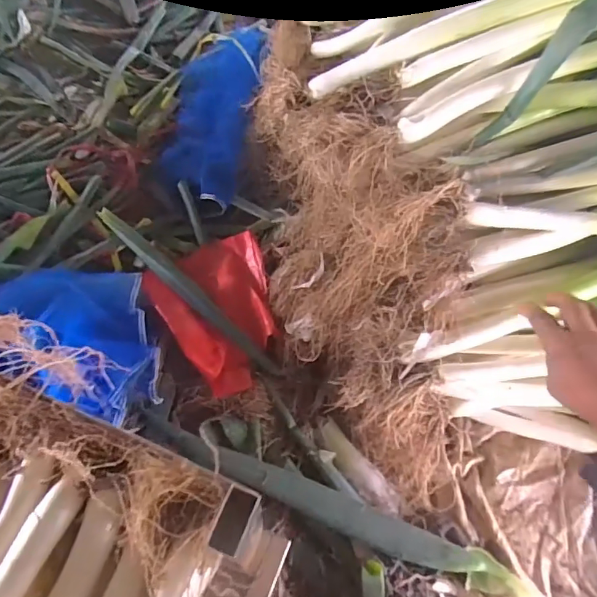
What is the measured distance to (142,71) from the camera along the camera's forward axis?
0.992 m

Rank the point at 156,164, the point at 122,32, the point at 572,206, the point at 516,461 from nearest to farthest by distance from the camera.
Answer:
1. the point at 572,206
2. the point at 516,461
3. the point at 156,164
4. the point at 122,32

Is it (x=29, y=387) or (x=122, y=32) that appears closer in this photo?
(x=29, y=387)

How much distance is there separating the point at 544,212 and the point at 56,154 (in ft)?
2.698

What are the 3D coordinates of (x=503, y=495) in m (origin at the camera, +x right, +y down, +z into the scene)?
(0.268, 0.258, 0.613)

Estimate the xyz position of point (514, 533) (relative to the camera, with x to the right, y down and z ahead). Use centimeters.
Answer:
(27.2, 29.6, 59.0)

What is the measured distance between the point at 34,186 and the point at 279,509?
681 millimetres

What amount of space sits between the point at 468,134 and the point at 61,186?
0.669 m

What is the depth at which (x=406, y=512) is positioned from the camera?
59.2 centimetres

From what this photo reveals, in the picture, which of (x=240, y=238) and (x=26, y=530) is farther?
(x=240, y=238)

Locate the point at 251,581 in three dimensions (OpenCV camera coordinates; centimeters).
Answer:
(-4.1, 25.0, 41.3)

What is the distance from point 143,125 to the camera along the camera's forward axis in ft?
2.984

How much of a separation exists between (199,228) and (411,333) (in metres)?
0.431

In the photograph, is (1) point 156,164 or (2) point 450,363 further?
(1) point 156,164

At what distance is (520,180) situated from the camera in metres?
0.573

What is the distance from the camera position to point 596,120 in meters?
0.559

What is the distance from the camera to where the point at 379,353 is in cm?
53.6

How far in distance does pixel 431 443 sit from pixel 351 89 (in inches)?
17.81

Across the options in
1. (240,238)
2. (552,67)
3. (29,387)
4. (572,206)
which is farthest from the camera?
(240,238)

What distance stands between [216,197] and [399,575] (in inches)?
24.01

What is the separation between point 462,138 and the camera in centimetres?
59.7

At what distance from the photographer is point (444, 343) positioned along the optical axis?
1.775ft

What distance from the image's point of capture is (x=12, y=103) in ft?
3.172
